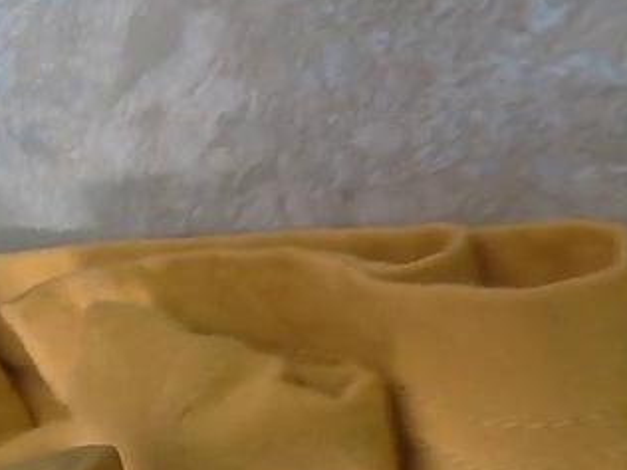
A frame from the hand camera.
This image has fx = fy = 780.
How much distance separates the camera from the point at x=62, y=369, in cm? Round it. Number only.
12

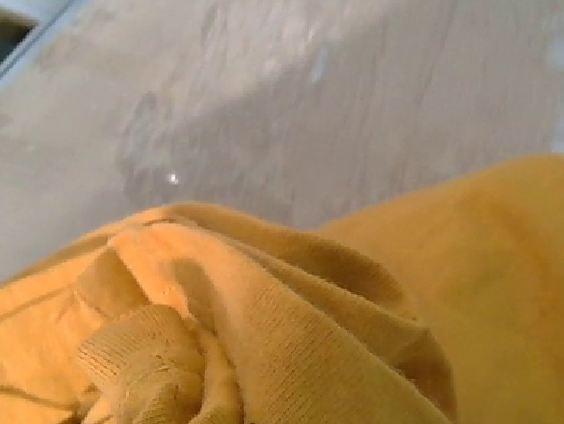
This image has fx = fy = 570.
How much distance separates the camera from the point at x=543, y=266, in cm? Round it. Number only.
16

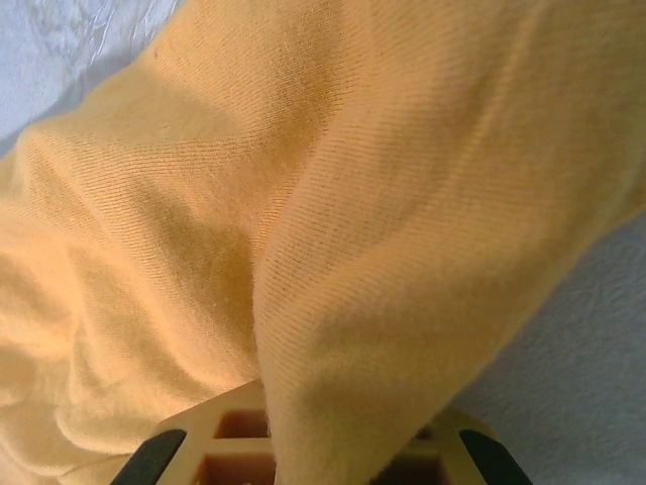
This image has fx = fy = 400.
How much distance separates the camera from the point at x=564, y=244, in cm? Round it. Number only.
6

